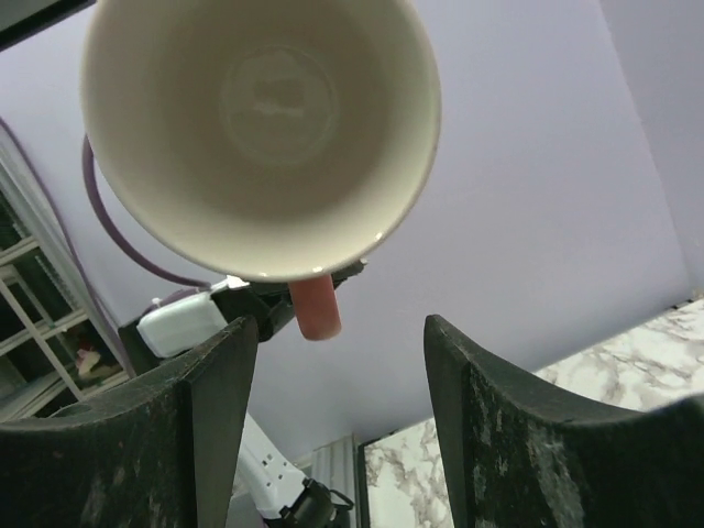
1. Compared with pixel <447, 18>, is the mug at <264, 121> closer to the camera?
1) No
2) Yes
2
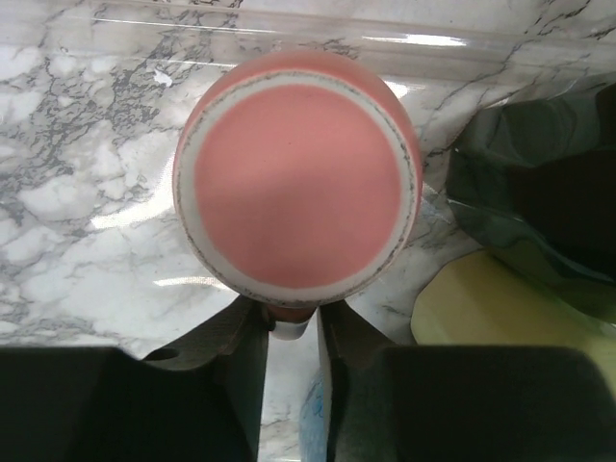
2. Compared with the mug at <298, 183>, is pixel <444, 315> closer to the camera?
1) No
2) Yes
1
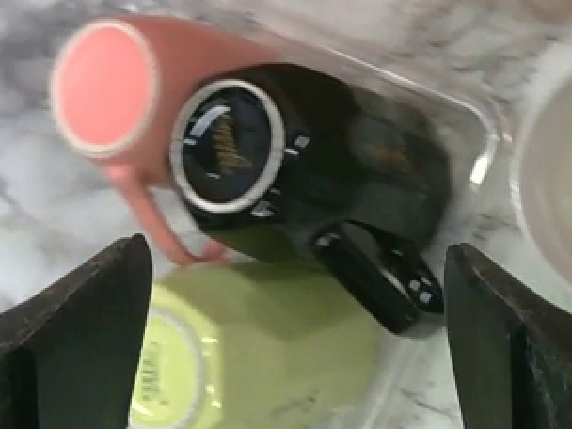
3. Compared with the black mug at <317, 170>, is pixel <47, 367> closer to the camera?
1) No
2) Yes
2
